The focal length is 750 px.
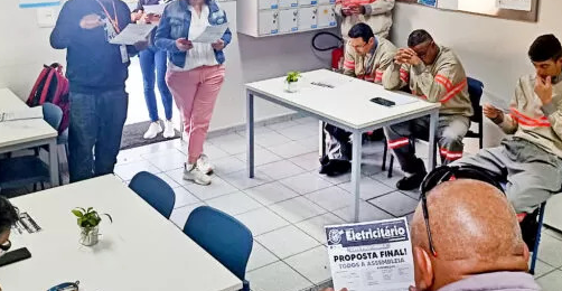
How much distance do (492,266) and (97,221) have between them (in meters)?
1.98

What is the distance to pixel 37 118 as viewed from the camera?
4.95 metres

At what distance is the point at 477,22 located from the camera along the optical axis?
6.28m

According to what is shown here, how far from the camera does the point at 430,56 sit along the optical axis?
5526 millimetres

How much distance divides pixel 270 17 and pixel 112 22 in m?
2.06

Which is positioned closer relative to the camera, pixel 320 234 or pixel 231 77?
pixel 320 234

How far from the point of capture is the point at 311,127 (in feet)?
24.5

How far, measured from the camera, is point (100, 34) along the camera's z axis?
5.11m

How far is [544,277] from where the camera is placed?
4624mm

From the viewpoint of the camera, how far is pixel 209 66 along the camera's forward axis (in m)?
5.92

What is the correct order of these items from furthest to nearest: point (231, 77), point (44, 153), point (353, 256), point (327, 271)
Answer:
point (231, 77) → point (44, 153) → point (327, 271) → point (353, 256)

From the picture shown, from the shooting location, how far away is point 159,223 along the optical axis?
11.2 ft

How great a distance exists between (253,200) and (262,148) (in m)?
1.23

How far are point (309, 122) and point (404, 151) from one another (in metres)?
1.89

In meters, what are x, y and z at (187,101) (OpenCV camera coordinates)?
(-0.75, -0.36, 5.99)

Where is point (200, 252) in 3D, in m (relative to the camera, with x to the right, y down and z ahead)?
(-0.34, 0.45, 3.13)

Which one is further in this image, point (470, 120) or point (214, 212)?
point (470, 120)

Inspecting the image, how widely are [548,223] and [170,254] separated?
10.1ft

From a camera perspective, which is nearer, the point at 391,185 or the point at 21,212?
the point at 21,212

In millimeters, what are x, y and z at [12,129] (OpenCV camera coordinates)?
(-1740, -106, 4757)

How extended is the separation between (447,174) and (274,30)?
5.12 metres

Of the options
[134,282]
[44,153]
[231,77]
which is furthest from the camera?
[231,77]

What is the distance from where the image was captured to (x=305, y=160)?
6541 mm
